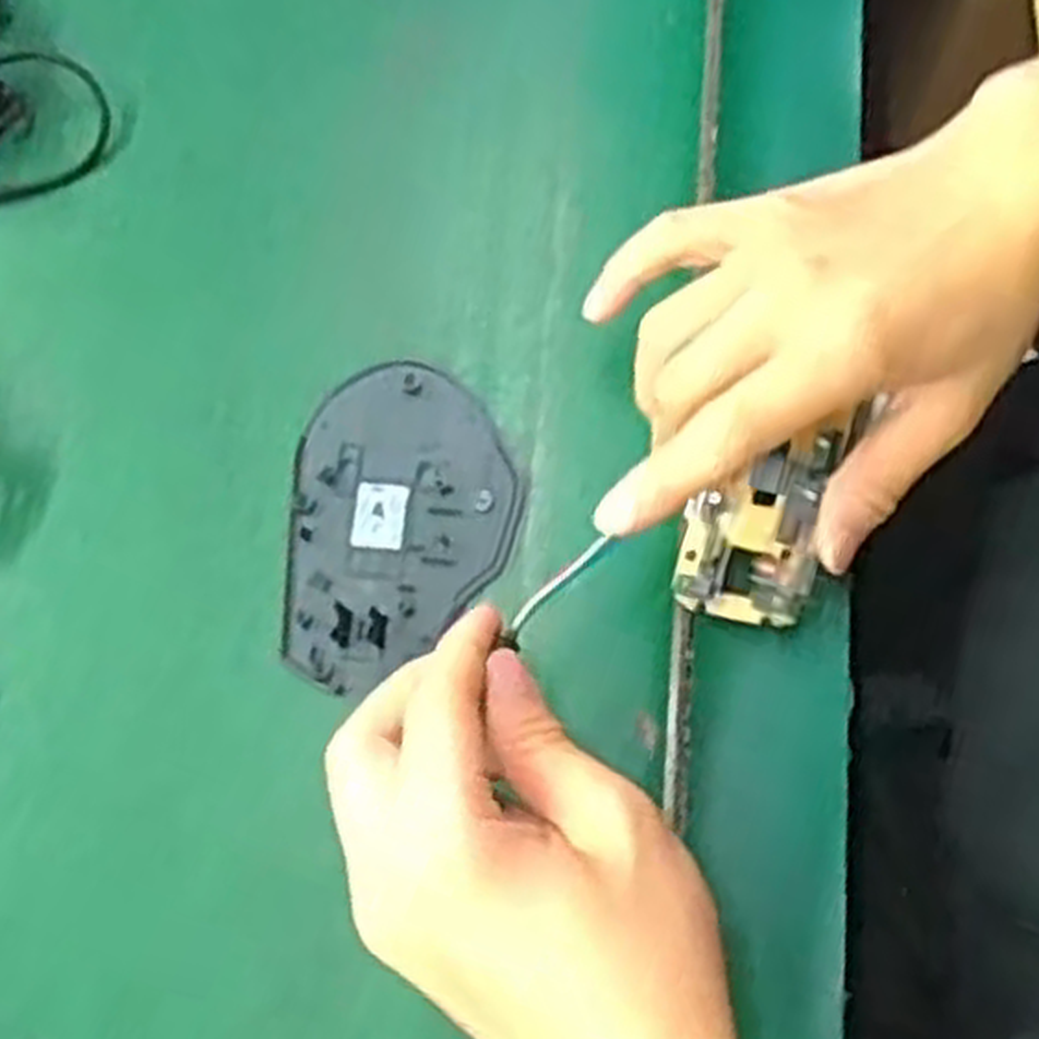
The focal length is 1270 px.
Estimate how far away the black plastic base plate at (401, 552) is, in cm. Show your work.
Endpoints: (378, 364), (376, 685)
Real span ≈ 10.5 cm
Apparent span = √((378 - 376)² + (685 - 364)²) = 321 px
Depth = focal length · real span / apparent span = 1270 · 10.5 / 321 = 41.5 cm
